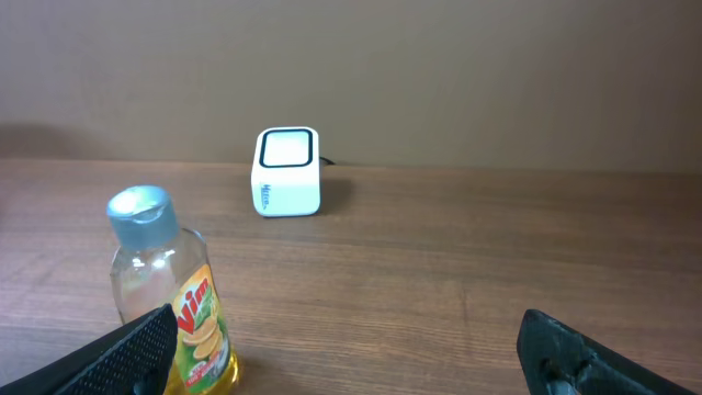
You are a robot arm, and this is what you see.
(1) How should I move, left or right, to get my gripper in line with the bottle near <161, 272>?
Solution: left
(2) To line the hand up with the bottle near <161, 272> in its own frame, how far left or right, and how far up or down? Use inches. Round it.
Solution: 4 to the left, 2 down
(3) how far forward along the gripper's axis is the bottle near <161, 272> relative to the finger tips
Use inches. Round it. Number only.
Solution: 4
